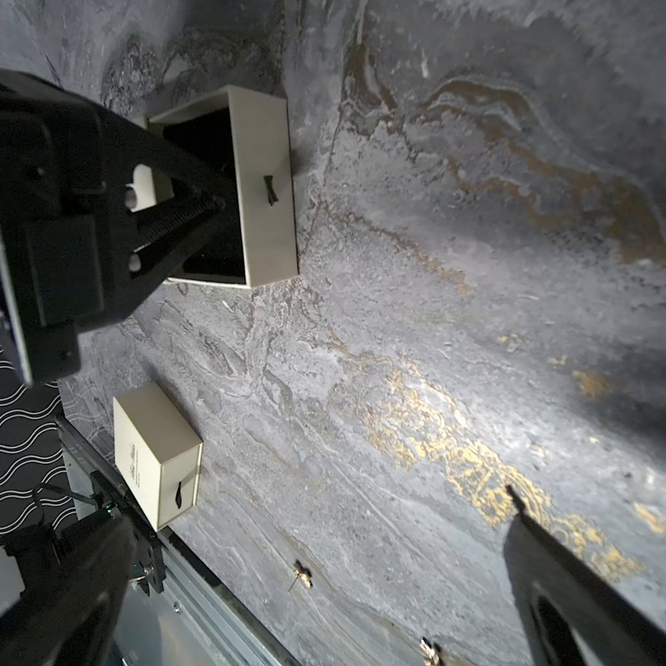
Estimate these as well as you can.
The gap from the gripper tips to the box near x=158, y=445 is around 0.229 m.
